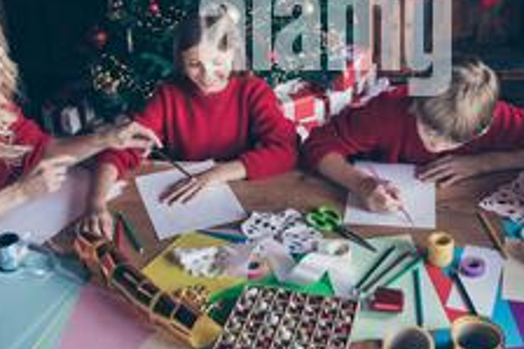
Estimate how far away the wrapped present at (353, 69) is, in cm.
410.0
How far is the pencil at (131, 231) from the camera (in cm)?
185.4
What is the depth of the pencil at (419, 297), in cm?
164.0
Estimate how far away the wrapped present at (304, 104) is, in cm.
380.3
